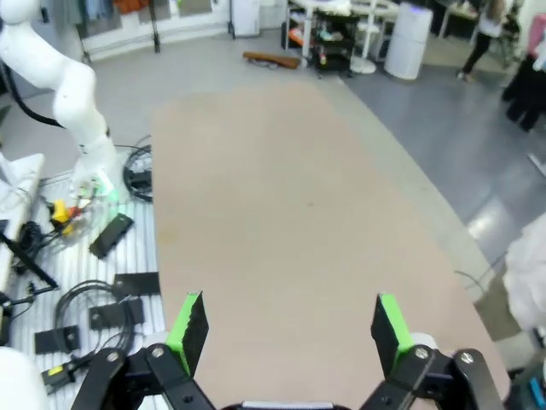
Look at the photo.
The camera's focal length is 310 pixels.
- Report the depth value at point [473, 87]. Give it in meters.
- 3.20 m
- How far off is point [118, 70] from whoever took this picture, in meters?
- 3.03 m
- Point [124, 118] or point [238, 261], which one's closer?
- Point [238, 261]
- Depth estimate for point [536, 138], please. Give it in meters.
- 2.63 m
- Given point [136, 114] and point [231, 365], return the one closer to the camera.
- Point [231, 365]
